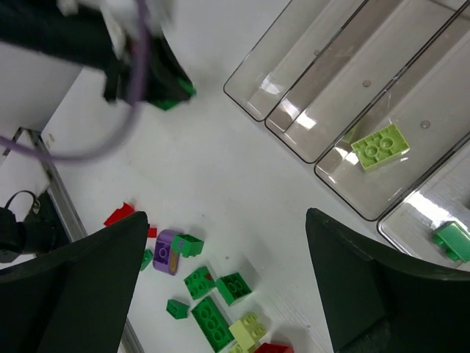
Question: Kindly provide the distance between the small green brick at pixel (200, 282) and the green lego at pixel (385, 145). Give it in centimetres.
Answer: 28.1

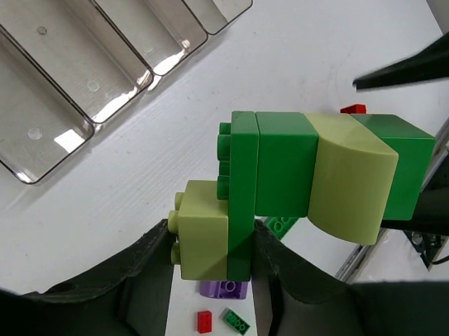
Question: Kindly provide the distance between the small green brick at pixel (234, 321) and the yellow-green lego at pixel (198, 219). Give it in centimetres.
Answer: 32.9

